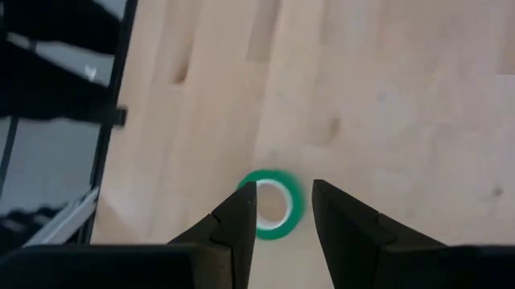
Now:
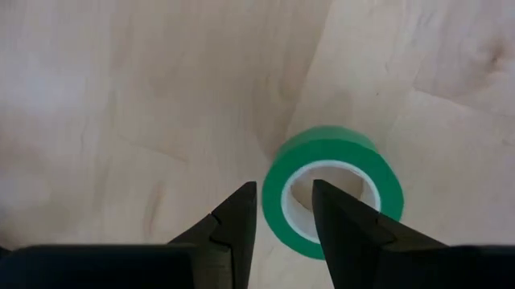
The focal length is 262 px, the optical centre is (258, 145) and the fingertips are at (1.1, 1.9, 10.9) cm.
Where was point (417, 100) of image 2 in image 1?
[307, 149]
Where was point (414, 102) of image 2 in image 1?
[306, 150]
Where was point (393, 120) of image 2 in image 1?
[299, 160]
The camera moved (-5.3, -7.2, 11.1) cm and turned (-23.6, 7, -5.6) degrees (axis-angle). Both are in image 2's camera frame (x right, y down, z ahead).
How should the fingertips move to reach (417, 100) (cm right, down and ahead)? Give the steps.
Match in image 1: (307, 149)
Lens distortion: small
With the camera's turn undone = (307, 149) rotated by (23.6, -7, 5.6) degrees = (282, 40)
Shift in x = 282 − 417 = -135 px
Pixels from centre = 282 − 258 = 24 px
Depth = (focal length × move right − pixels from centre × move ahead) / shift = (262 × (-5.3) − 24 × 11.1) / (-135) = (-1388.6 − 266.4) / (-135) = -1655 / (-135) = 12.3 cm
Right of the camera = (x − centre x) × depth / focal length = (417 − 258) × 12.3 / 262 = 7.5 cm
Down from the camera = (y − centre y) × depth / focal length = (100 − 145) × 12.3 / 262 = -2.1 cm
Offset = (right, down, depth) − fingertips = (7.5, -2.1, 12.3) − (1.1, 1.9, 10.9) = (6.4, -4.0, 1.4) cm
Is that point where the fingertips would close? no
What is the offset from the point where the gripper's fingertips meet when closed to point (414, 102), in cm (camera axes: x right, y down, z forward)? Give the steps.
Match in image 1: (306, 150)
Lens distortion: small
With the camera's turn undone = (306, 150) rotated by (23.6, -7, 5.6) degrees = (280, 41)
Shift in x = 280 − 414 = -134 px
Pixels from centre = 280 − 258 = 22 px
Depth = (focal length × move right − pixels from centre × move ahead) / shift = (262 × (-5.3) − 22 × 11.1) / (-134) = (-1388.6 − 244.2) / (-134) = -1632.8 / (-134) = 12.2 cm
Right of the camera ≈ 7.4 cm
Down from the camera ≈ -2.1 cm
Offset = (right, down, depth) − fingertips = (7.4, -2.1, 12.2) − (1.1, 1.9, 10.9) = (6.3, -4.0, 1.3) cm
Is that point where the fingertips would close? no
